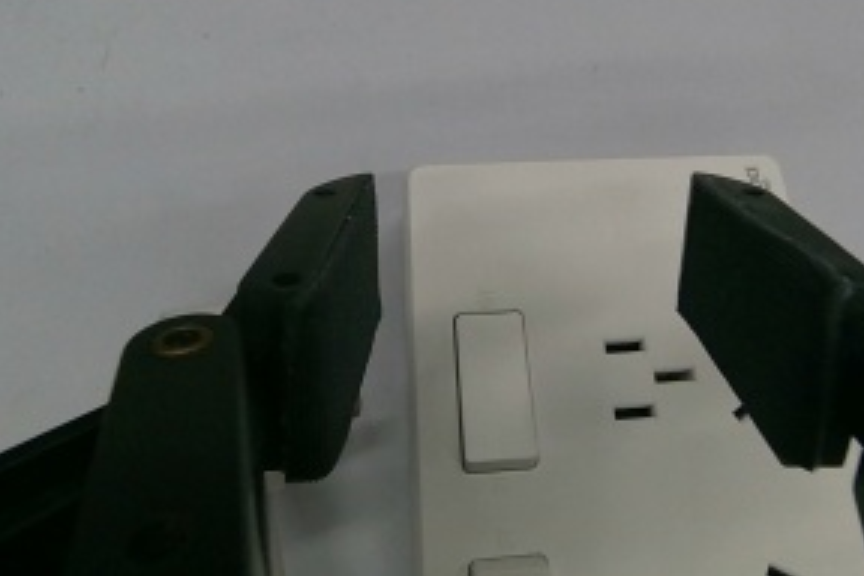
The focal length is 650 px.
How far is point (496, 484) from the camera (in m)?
0.12
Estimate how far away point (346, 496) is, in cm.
13.8
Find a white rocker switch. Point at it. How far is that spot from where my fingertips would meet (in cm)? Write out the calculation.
Where the fingertips would meet: pixel (547, 230), depth ≈ 11.2 cm
White rocker switch: pixel (496, 391), depth ≈ 12.4 cm
Ahead = object depth - fingertip depth = 12.4 - 11.2 = 1.2 cm
Right of the fingertips ≈ -0.8 cm
Down from the fingertips ≈ 3.1 cm
Total distance = sqrt(ahead^2 + right^2 + down^2) = sqrt(1.2^2 + (-0.8)^2 + 3.1^2) = 3.4 cm
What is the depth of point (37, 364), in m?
0.14
